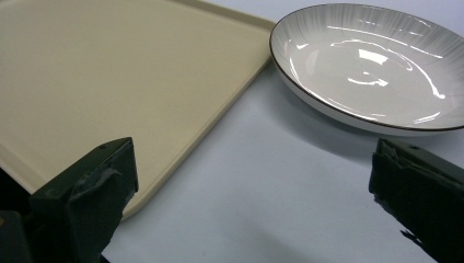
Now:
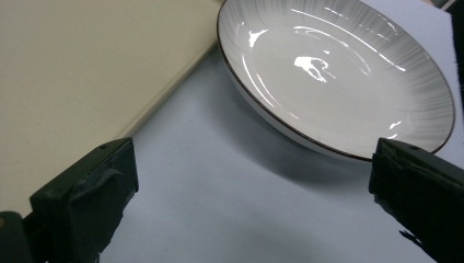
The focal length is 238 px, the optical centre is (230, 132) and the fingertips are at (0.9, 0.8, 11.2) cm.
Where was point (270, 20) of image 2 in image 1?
[313, 37]
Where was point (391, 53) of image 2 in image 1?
[433, 48]
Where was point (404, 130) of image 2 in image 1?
[452, 112]
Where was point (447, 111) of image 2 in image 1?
out of view
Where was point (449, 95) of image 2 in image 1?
out of view
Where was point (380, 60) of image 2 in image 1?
[422, 56]
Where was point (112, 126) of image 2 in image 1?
[192, 127]
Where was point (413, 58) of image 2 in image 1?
[456, 49]
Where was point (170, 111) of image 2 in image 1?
[237, 110]
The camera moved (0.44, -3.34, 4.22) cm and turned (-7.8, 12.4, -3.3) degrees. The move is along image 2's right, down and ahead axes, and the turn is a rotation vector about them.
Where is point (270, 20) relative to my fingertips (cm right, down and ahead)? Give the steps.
Match in image 1: (313, 37)
Lens distortion: small
Corrected for the turn = (313, 37) rotated by (7.8, -12.4, 3.3) degrees = (268, 7)
Shift in y = 7 − 20 = -13 px
Pixels from centre = 7 − 132 = -125 px
Depth = (focal length × move down − pixels from centre × move ahead) ÷ shift = (238 × (-3.34) − (-125) × 4.22) ÷ (-13) = (-794.92 − (-527.5)) ÷ (-13) = -267.42 ÷ (-13) = 20.6 cm
Right of the camera = (x − centre x) × depth ÷ focal length = (270 − 230) × 20.6 ÷ 238 = 3.5 cm
Down from the camera = (y − centre y) × depth ÷ focal length = (20 − 132) × 20.6 ÷ 238 = -9.7 cm
From the fingertips = (right, down, depth) − fingertips = (3.5, -9.7, 20.6) − (0.9, 0.8, 11.2) = (2.6, -10.5, 9.4) cm
Would closing now pinch that exact spot? no
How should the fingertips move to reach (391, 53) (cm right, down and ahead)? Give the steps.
Match in image 1: (433, 48)
Lens distortion: small
Corrected for the turn = (433, 48) rotated by (7.8, -12.4, 3.3) degrees = (369, 35)
Shift in x = 369 − 391 = -22 px
Pixels from centre = 369 − 230 = 139 px
Depth = (focal length × move right − pixels from centre × move ahead) ÷ shift = (238 × 0.44 − 139 × 4.22) ÷ (-22) = (104.72 − 586.58) ÷ (-22) = -481.86 ÷ (-22) = 21.9 cm
Right of the camera = (x − centre x) × depth ÷ focal length = (391 − 230) × 21.9 ÷ 238 = 14.8 cm
Down from the camera = (y − centre y) × depth ÷ focal length = (53 − 132) × 21.9 ÷ 238 = -7.3 cm
From the fingertips = (right, down, depth) − fingertips = (14.8, -7.3, 21.9) − (0.9, 0.8, 11.2) = (13.9, -8.1, 10.7) cm
Would closing now pinch that exact spot? no
